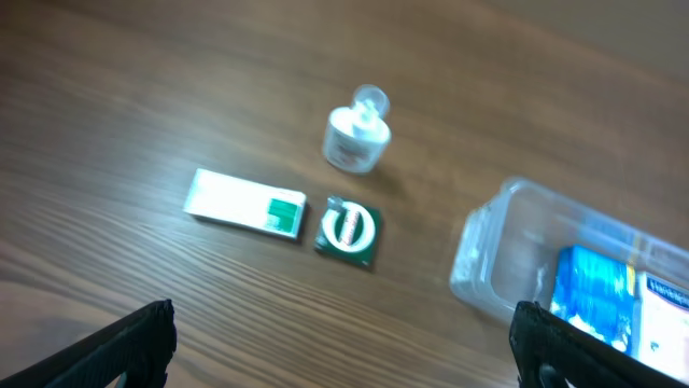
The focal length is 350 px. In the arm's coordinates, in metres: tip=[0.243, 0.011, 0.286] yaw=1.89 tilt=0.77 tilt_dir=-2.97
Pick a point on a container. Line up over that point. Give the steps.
Container: pixel (532, 222)
Going straight down, the gripper lands at: (303, 308)
Gap right in the image ≈ 0.290 m
Gap up in the image ≈ 0.107 m
Image right, in the arm's axes = (cos(yaw), sin(yaw)) = (cos(1.89), sin(1.89)) = (-0.314, 0.949)
Image up, in the arm's axes = (-sin(yaw), cos(yaw)) = (-0.949, -0.314)
Move = gap right × image right + gap up × image up = 0.290 × (-0.314, 0.949) + 0.107 × (-0.949, -0.314) = (-0.193, 0.242) m
New position = tip + move = (0.243, 0.011) + (-0.193, 0.242) = (0.050, 0.253) m
Length of the move = √((-0.193)² + 0.242²) = 0.310 m
Lined up already (within 0.02 m)? 0.310 ≥ 0.02, so no
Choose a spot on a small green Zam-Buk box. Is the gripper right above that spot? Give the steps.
Small green Zam-Buk box: pixel (352, 221)
Going straight down, the gripper lands at: (303, 308)
Gap right in the image ≈ 0.049 m
Gap up in the image ≈ 0.093 m
Image right, in the arm's axes = (cos(yaw), sin(yaw)) = (cos(1.89), sin(1.89)) = (-0.314, 0.949)
Image up, in the arm's axes = (-sin(yaw), cos(yaw)) = (-0.949, -0.314)
Move = gap right × image right + gap up × image up = 0.049 × (-0.314, 0.949) + 0.093 × (-0.949, -0.314) = (-0.104, 0.017) m
New position = tip + move = (0.243, 0.011) + (-0.104, 0.017) = (0.139, 0.028) m
Length of the move = √((-0.104)² + 0.017²) = 0.105 m
Lined up (within 0.02 m)? 0.105 ≥ 0.02, so no
